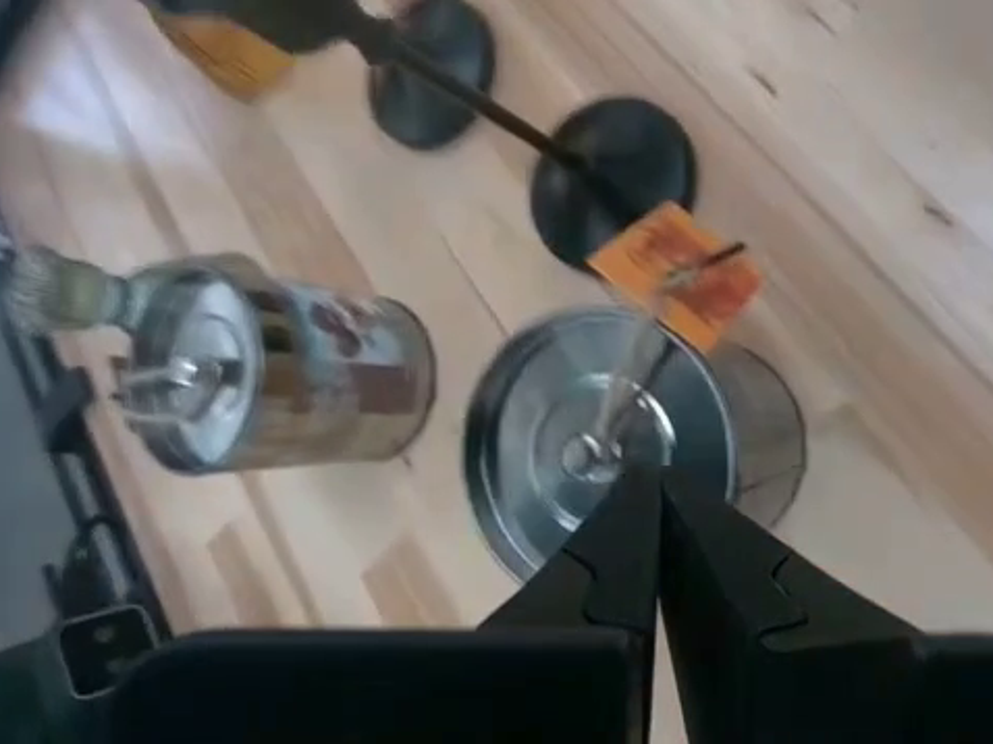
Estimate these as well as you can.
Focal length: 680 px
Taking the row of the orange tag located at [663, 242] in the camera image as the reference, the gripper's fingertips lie below it.
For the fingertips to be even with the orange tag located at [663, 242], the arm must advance 7.6 centimeters.
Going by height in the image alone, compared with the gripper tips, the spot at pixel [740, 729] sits lower.
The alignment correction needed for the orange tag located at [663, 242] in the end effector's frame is 0.7 centimeters to the right and 2.8 centimeters up.
